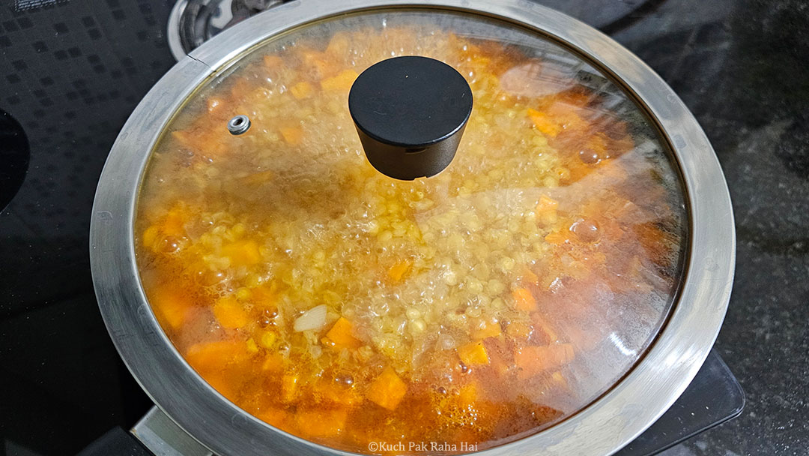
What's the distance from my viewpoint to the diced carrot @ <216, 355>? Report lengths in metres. 0.293 metres
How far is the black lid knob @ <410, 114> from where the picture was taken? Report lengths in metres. 0.282 metres
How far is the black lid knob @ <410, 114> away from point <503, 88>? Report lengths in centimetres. 9.2 centimetres
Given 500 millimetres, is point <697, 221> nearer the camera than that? yep
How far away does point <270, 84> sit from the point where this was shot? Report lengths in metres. 0.359 metres
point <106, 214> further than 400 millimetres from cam nope
